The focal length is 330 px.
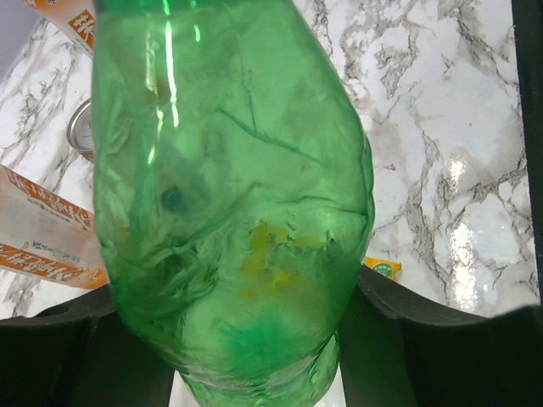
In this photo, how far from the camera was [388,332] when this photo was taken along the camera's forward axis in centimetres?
7.1

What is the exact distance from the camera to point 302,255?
82 mm

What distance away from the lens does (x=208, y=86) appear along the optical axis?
0.222 feet

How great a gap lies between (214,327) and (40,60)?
629 mm

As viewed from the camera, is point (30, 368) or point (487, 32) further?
point (487, 32)

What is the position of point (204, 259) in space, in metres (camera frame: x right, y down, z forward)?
(-0.016, 0.012, 0.076)

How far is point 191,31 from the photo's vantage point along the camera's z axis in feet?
0.211

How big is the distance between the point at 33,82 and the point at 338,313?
0.606 meters

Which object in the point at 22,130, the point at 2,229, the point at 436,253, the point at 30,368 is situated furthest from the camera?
the point at 22,130

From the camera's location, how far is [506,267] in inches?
9.87

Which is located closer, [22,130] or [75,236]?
[75,236]

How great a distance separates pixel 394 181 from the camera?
0.299 metres

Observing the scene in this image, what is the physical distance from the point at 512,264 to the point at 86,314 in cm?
28.7

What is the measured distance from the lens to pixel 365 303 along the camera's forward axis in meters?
0.086

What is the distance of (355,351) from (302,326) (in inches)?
0.87

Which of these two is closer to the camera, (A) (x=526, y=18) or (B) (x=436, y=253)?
(B) (x=436, y=253)

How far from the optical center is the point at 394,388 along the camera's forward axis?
70 mm

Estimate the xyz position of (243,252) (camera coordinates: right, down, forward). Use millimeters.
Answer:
(-7, 11, 78)

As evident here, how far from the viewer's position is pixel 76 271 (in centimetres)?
27.4

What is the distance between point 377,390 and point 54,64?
62.5 centimetres

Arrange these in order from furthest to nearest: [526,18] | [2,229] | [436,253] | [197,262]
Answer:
[526,18]
[436,253]
[2,229]
[197,262]

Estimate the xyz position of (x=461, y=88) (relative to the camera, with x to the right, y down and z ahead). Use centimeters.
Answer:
(18.3, -11.6, 32.0)

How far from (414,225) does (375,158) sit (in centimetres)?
7.3
